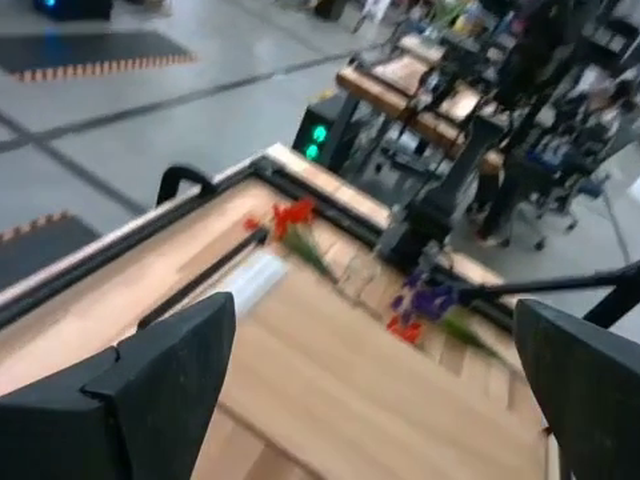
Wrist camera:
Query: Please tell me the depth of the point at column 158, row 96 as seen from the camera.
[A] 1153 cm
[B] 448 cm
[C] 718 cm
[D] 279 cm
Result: D
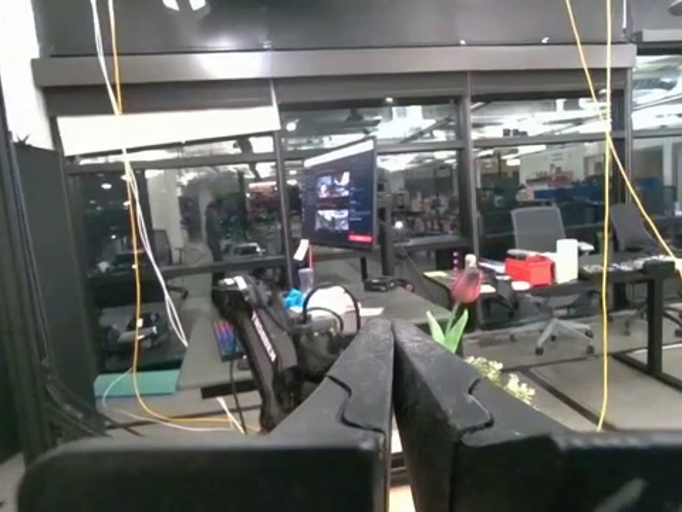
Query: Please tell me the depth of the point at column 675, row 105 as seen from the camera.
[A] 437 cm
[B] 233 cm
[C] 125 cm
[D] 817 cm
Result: A
